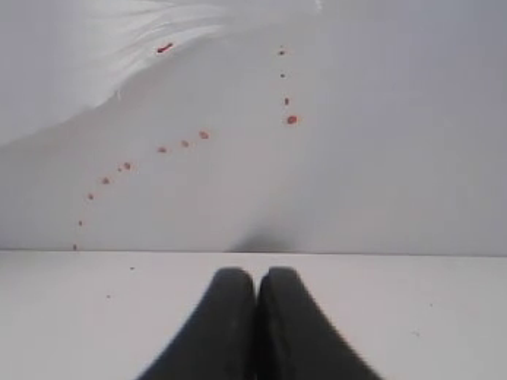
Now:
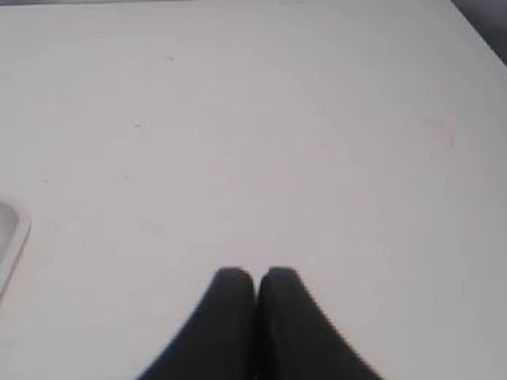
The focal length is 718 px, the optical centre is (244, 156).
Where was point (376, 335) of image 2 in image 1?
out of view
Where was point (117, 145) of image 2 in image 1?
out of view
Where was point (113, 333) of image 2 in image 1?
out of view
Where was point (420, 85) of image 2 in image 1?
out of view
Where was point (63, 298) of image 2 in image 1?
out of view
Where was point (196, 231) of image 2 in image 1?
out of view
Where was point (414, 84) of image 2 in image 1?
out of view
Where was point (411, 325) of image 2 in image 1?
out of view
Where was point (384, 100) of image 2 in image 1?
out of view
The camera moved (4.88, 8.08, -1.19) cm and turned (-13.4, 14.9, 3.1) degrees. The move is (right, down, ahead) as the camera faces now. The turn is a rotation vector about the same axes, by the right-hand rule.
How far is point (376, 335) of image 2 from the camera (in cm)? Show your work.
Match in image 1: out of view, so can't triangulate
Depth by eye ≈ 34.9 cm
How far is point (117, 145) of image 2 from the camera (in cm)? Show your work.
Match in image 1: out of view, so can't triangulate
Depth by eye ≈ 49.1 cm
